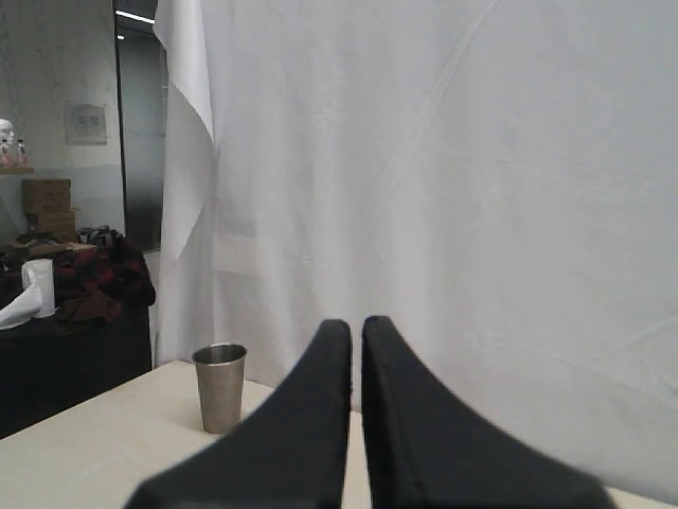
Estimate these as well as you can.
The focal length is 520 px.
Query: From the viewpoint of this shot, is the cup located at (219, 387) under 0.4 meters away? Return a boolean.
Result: False
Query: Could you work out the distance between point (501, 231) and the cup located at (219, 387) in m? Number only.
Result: 0.512
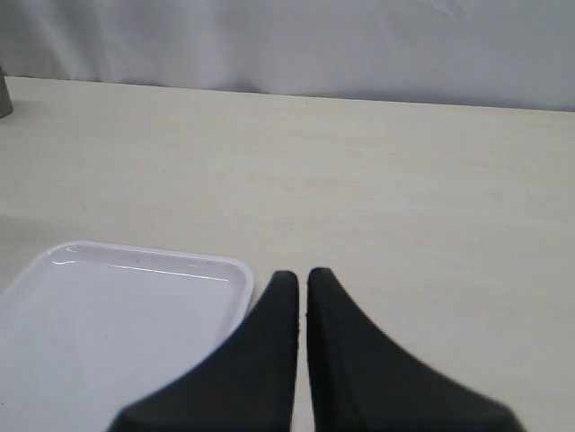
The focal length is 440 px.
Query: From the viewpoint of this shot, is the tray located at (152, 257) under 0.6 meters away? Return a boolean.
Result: True
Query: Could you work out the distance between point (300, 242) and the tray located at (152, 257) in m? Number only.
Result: 0.136
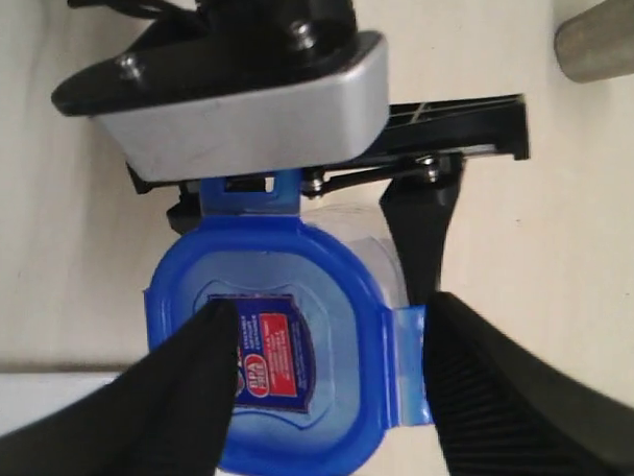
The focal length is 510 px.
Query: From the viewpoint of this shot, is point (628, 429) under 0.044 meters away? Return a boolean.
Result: False
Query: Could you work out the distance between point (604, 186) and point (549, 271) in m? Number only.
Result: 0.120
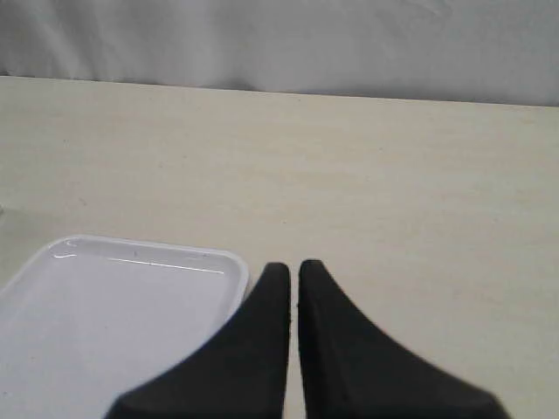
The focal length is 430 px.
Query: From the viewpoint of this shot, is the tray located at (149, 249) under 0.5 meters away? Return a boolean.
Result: True
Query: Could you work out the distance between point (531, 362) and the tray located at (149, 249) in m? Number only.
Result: 0.321
